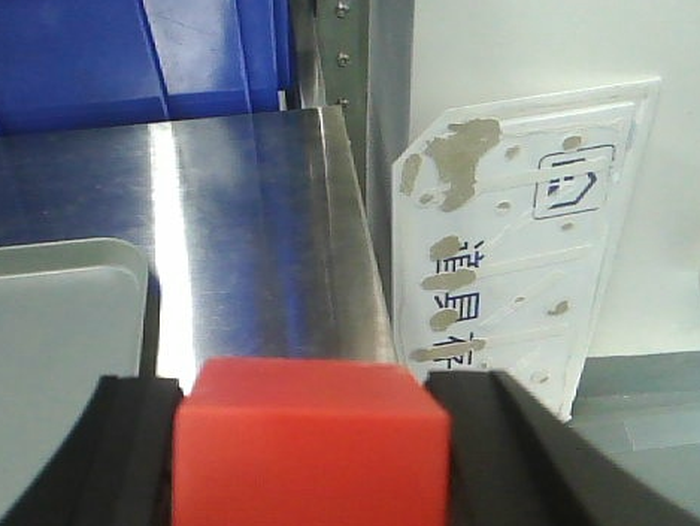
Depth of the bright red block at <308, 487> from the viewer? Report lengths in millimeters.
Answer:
84 mm.
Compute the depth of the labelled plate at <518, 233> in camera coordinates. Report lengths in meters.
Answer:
Its depth is about 0.981 m.
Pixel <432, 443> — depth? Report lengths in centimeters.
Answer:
Close to 8.6 cm.
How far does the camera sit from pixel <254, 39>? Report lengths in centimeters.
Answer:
Roughly 52.5 cm from the viewpoint.
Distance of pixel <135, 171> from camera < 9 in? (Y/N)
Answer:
N
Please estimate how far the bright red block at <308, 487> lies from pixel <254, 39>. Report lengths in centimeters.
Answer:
48.4 cm
